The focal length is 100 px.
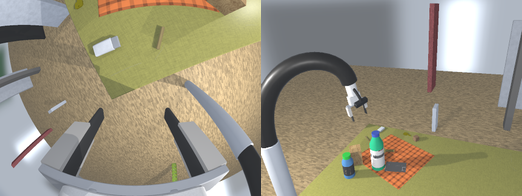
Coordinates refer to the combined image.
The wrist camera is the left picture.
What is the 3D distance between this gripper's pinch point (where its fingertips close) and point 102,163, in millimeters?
2569

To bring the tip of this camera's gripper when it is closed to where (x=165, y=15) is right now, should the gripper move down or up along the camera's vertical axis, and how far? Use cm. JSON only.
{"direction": "up", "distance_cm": 15.9}

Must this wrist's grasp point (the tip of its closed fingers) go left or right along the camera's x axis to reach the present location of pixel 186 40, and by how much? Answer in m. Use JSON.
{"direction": "right", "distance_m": 0.090}

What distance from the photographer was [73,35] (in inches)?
40.99

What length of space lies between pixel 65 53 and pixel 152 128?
1630 mm

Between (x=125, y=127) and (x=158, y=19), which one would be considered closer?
(x=158, y=19)

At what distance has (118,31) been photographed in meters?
0.155

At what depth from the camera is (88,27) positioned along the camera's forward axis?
6.31 inches

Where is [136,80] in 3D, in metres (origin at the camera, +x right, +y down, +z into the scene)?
(0.012, -0.032, 0.183)

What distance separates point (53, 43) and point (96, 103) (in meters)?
1.243

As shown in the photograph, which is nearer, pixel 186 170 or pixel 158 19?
pixel 158 19

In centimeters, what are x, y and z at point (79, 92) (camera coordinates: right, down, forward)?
(-74.6, -7.4, 135.5)

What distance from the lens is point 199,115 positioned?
3.533ft

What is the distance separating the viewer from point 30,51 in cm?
131.9

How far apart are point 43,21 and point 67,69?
82.9 cm

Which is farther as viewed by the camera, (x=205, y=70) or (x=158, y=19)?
(x=205, y=70)

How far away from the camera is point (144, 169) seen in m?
1.762

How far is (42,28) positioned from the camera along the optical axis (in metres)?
1.030

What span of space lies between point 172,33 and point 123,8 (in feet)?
0.326

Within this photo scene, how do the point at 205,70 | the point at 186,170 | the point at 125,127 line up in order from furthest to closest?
1. the point at 186,170
2. the point at 125,127
3. the point at 205,70

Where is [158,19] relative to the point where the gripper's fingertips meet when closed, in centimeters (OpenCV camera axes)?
(4.3, -15.2, 0.8)

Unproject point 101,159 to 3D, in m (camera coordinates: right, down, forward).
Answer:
(-0.660, 1.389, 1.951)

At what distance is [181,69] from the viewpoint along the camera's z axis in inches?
6.18

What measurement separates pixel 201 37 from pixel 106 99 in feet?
4.085

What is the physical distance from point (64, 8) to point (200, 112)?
220.3 centimetres

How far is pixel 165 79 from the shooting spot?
1029 millimetres

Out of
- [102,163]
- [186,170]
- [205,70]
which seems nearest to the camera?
[205,70]
